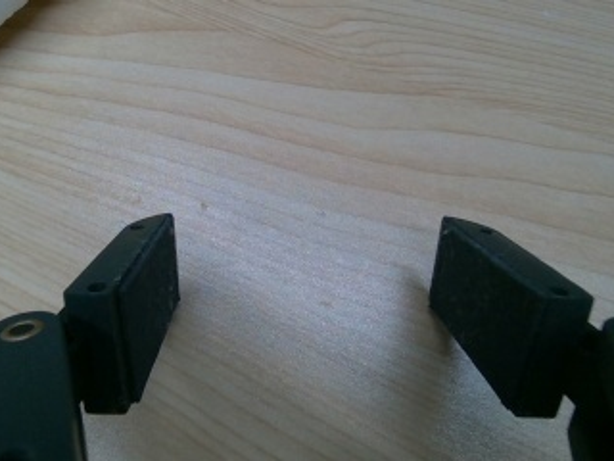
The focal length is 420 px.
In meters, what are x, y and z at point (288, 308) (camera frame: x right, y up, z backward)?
(-0.005, -0.019, -0.104)

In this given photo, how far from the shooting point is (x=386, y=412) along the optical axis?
0.094 meters

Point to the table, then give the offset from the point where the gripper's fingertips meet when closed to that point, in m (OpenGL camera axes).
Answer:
(346, 123), offset (0.013, 0.040, -0.021)

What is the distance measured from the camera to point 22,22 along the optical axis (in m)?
0.148

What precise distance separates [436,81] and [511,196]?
49 mm

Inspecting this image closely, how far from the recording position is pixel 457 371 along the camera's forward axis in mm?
100

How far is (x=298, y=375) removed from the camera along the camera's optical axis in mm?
97

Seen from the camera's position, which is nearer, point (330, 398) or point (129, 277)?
point (129, 277)

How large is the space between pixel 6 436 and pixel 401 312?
0.085 meters

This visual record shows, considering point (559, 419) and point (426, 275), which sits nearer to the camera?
point (559, 419)

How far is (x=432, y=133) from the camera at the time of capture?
135 millimetres

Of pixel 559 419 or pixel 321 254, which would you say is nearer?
pixel 559 419

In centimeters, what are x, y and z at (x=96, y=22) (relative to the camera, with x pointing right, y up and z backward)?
(-7.9, 7.9, -15.0)

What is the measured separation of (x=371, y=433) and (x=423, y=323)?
0.094ft

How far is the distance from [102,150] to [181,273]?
0.049m

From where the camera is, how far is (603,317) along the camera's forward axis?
0.109 meters

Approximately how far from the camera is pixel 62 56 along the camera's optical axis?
0.141 metres

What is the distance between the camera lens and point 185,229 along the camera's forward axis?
0.112 m
